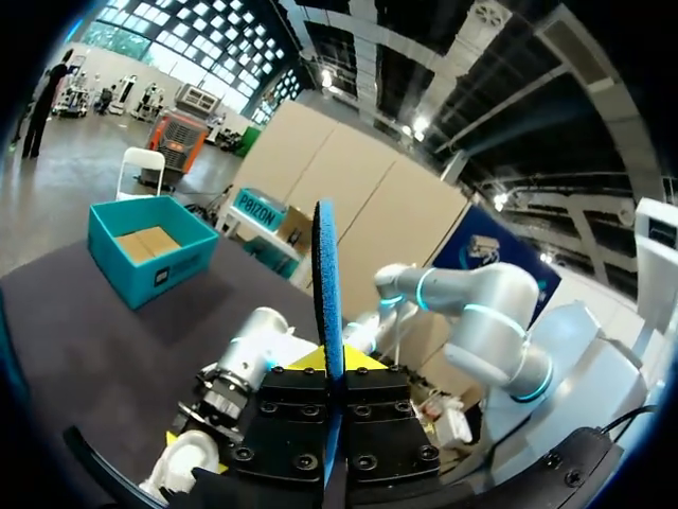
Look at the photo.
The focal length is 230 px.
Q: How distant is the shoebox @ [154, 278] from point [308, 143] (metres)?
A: 2.18 m.
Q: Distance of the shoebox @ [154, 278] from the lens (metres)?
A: 0.42 m.
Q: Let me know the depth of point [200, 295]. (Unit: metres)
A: 0.60 m.
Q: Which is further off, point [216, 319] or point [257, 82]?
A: Point [257, 82].
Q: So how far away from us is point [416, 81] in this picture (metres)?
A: 4.28 m.
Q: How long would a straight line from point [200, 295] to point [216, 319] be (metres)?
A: 0.10 m.
